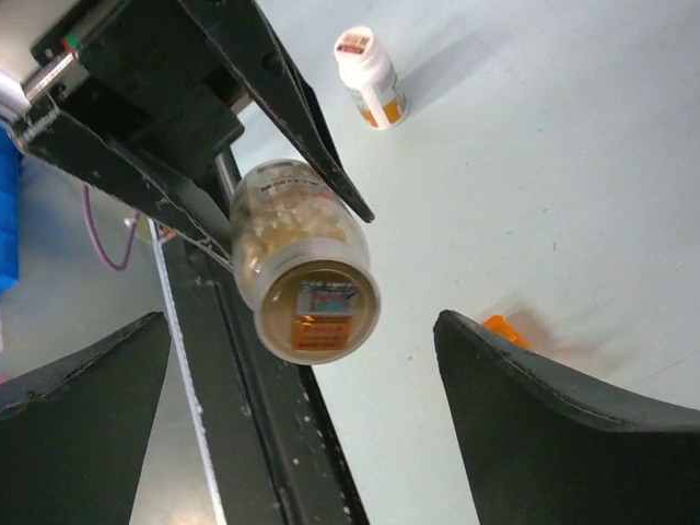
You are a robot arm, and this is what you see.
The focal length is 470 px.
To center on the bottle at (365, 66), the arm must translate right.
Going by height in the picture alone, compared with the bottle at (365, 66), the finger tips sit lower.
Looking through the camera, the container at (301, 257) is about 13.7cm away.
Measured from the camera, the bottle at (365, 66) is 43.0cm away.
